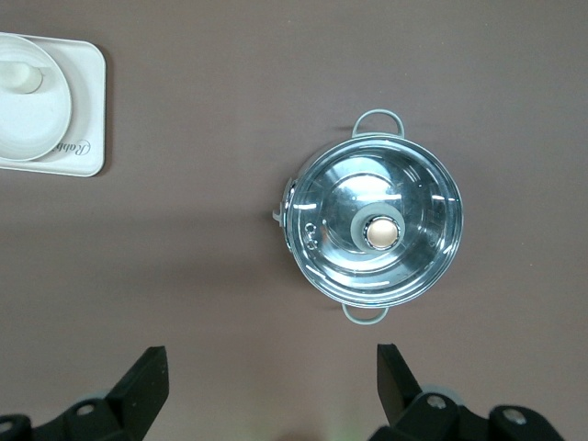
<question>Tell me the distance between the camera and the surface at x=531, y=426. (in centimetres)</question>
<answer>9.0</answer>
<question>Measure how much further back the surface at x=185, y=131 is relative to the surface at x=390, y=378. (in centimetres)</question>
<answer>47.9</answer>
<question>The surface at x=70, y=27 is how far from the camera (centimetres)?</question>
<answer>57.8</answer>
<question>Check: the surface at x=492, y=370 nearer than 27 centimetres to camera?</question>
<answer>No.</answer>
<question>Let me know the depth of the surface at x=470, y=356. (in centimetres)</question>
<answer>66.2</answer>
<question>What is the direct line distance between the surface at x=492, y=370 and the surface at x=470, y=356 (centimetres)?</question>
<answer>5.4</answer>
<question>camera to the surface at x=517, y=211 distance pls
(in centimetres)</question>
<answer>61.4</answer>
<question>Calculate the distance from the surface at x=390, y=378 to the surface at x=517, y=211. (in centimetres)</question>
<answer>60.7</answer>
